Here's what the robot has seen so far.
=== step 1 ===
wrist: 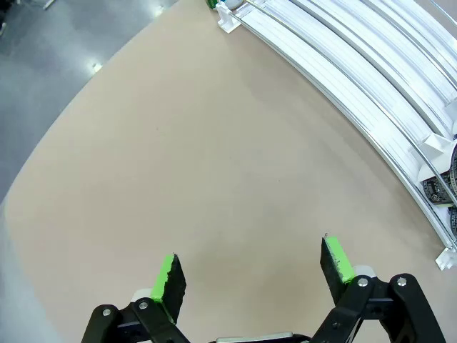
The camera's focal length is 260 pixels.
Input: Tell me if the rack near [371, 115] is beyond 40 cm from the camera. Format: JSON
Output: {"value": false}
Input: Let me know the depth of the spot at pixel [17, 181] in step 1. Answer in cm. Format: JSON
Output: {"value_cm": 33.0}
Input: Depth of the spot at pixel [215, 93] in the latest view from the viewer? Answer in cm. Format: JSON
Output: {"value_cm": 26.8}
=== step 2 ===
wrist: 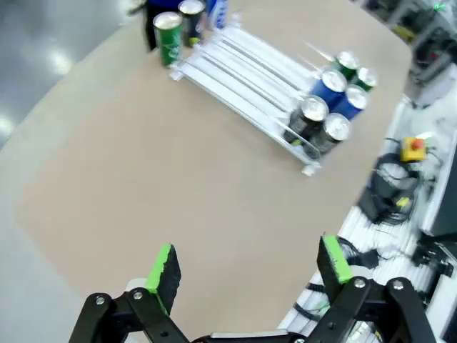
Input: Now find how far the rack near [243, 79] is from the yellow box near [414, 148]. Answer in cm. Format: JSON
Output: {"value_cm": 58.5}
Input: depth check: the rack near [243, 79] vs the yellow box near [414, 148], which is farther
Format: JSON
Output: {"value": "yellow box"}
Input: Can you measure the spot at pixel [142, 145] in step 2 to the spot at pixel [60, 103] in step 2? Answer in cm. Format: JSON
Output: {"value_cm": 25.3}
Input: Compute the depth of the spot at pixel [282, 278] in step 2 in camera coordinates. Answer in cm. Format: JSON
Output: {"value_cm": 47.1}
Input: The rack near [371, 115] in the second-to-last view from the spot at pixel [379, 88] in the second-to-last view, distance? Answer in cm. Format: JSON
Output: {"value_cm": 3.3}
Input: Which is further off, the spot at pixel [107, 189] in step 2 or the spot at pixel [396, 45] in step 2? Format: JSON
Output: {"value": "spot at pixel [396, 45] in step 2"}
